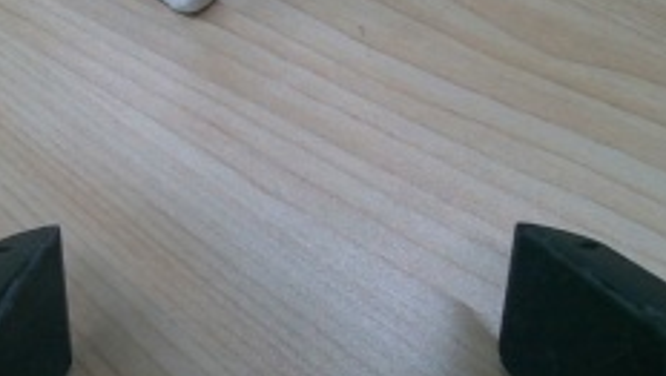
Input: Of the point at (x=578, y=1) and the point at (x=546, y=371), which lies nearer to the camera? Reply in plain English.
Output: Looking at the point at (x=578, y=1) and the point at (x=546, y=371), what sits nearer the lens is the point at (x=546, y=371).
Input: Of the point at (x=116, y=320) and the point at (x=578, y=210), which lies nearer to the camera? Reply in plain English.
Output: Looking at the point at (x=116, y=320) and the point at (x=578, y=210), what sits nearer the lens is the point at (x=116, y=320).
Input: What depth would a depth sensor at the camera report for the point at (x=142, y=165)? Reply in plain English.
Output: The point at (x=142, y=165) appears at a camera distance of 11.9 cm.
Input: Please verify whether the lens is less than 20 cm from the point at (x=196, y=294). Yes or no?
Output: yes
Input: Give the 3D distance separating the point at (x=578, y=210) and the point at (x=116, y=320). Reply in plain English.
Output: The vector from the point at (x=578, y=210) to the point at (x=116, y=320) has a length of 8.8 cm.
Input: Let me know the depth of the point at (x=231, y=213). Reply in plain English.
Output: The point at (x=231, y=213) lies at roughly 11.6 cm from the camera.
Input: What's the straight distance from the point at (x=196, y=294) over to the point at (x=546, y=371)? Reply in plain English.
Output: The Euclidean distance from the point at (x=196, y=294) to the point at (x=546, y=371) measures 5.6 cm.
